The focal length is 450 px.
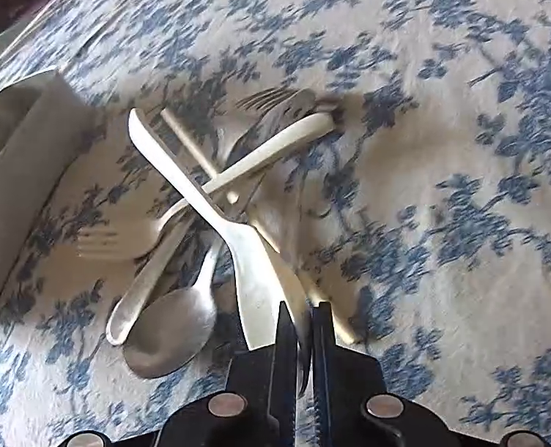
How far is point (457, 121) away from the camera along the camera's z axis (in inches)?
8.04

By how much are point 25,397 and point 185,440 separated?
7.82 inches

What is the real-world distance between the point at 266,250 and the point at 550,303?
10.4cm

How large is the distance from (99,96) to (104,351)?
0.257m

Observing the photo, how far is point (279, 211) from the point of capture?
0.216m

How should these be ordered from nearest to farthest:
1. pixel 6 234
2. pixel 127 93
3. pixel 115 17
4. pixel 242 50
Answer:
pixel 6 234 < pixel 242 50 < pixel 127 93 < pixel 115 17

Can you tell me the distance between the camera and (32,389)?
8.37 inches

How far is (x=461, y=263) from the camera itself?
0.164 m

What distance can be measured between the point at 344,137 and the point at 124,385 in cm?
16.4

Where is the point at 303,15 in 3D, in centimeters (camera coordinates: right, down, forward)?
(2.0, -15.8, 31.9)

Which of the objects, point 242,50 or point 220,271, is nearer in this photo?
point 220,271

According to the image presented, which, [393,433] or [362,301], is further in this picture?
[362,301]

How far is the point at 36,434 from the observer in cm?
19.4

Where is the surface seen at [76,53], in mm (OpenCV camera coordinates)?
(-247, -206, 489)

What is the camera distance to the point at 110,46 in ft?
1.458

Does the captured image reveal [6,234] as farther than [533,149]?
Yes

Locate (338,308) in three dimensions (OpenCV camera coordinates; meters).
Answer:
(0.025, 0.034, 0.176)

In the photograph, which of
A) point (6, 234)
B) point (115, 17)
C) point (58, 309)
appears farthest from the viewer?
point (115, 17)

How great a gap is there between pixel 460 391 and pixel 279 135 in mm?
139

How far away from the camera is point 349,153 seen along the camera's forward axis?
219mm

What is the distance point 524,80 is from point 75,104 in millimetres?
320

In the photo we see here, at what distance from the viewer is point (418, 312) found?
16.1 cm

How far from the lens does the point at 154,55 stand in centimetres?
38.0
